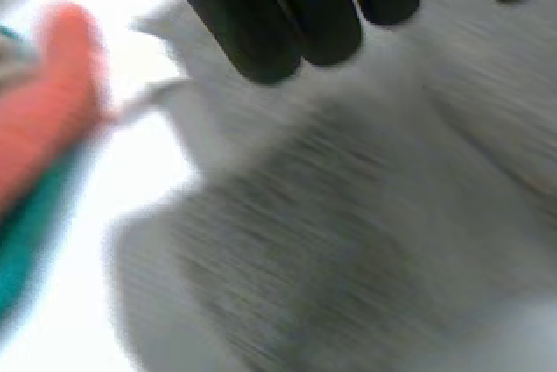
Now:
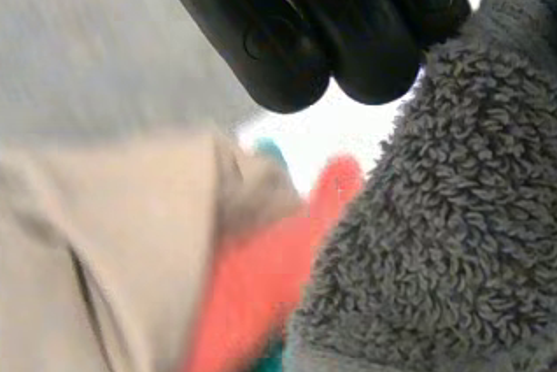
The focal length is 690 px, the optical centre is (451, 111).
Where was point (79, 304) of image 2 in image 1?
out of view
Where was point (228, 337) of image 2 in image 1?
out of view
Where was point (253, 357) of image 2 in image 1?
out of view
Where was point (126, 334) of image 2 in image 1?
out of view
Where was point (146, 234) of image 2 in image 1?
out of view
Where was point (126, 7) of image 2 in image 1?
out of view
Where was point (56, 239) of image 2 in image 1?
out of view
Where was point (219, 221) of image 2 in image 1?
out of view
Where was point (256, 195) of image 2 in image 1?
out of view
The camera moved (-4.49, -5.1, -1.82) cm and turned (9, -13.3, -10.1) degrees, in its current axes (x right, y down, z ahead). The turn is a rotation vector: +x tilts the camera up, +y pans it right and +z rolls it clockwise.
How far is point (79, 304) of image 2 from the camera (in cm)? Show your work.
In image 1: out of view, so can't triangulate
Depth by eye ≈ 30.0 cm
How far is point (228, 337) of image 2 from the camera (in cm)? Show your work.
In image 1: out of view, so can't triangulate
Depth by eye ≈ 33.8 cm
